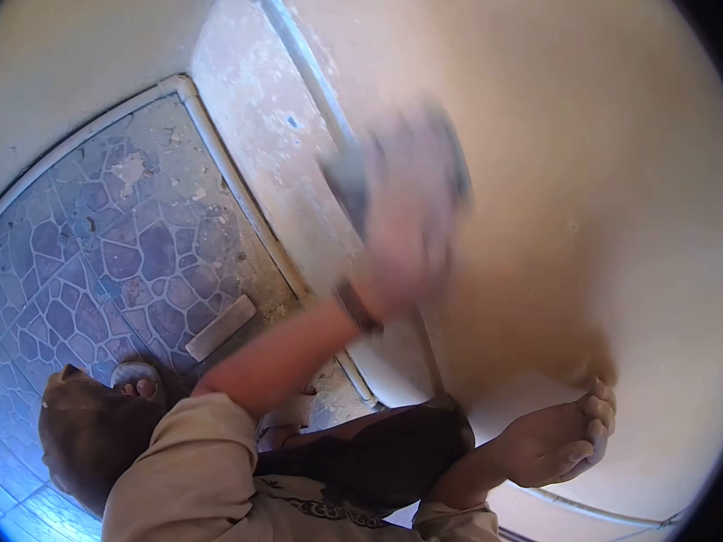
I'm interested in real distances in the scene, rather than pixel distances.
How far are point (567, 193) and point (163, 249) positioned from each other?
1.643 feet

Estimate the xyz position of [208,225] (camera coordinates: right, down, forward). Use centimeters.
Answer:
(-25.4, -7.6, 40.9)

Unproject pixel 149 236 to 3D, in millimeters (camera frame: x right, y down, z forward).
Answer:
(-336, -54, 346)

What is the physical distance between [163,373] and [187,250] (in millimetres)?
229

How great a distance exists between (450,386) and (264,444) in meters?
0.418

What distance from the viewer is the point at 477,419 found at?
33.8cm

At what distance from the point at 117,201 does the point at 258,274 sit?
0.947ft

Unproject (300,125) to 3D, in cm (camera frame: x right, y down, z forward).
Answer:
(-5.9, -14.8, 25.0)

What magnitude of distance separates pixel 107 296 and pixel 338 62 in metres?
0.462

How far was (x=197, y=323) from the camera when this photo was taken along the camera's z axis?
16.42 inches

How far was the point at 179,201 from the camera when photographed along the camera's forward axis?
37.1 cm

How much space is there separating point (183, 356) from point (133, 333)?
10.2cm

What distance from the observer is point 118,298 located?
0.320m

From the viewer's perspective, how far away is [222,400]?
214 mm

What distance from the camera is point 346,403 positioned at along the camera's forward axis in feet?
2.151

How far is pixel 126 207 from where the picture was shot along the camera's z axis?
312 millimetres

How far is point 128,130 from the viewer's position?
0.283 metres

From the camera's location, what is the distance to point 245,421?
8.73 inches
